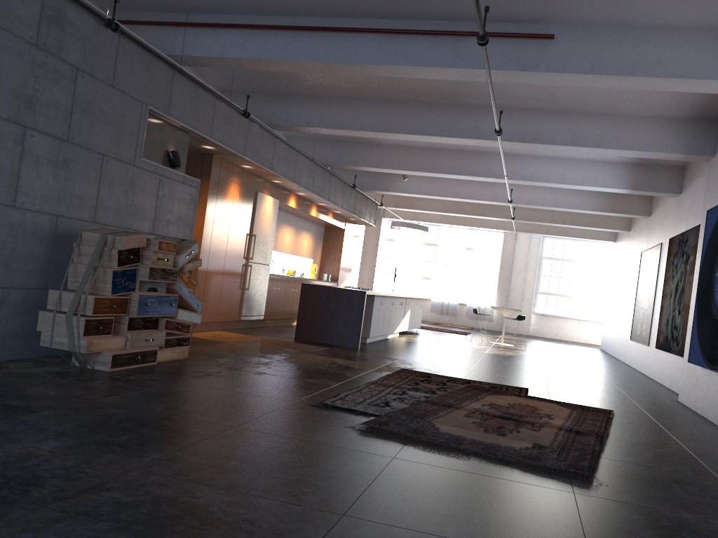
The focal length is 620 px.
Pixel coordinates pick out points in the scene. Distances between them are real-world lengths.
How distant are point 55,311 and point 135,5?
397cm

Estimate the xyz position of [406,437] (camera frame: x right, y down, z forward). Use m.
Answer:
(0.15, 1.11, 4.44)

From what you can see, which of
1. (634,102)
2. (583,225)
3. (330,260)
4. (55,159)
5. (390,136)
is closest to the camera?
(55,159)

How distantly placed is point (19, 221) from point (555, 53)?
5.33m

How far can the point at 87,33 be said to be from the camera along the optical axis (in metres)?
5.87

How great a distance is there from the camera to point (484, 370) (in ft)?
31.3

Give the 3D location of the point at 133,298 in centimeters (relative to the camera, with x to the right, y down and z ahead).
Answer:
(-241, 16, 594)

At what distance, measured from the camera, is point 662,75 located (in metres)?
6.12

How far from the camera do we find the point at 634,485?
4021mm

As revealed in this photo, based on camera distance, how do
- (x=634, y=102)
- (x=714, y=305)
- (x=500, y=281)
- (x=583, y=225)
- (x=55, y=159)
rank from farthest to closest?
(x=500, y=281) > (x=583, y=225) > (x=634, y=102) > (x=714, y=305) > (x=55, y=159)

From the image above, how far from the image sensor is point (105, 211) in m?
6.42

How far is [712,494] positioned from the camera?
4031 millimetres

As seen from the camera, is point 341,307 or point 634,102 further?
point 341,307

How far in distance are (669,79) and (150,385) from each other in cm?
564

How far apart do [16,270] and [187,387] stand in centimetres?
184

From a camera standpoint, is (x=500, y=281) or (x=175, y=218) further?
(x=500, y=281)

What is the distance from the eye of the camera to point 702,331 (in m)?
8.06

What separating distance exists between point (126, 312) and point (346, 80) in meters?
4.84

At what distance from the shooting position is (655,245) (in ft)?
43.2

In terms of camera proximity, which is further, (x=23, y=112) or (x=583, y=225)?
(x=583, y=225)

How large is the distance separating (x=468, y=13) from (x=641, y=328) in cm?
941

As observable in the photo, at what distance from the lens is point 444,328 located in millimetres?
19872

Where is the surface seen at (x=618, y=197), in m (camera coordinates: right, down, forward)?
(5.42, -1.97, 14.42)
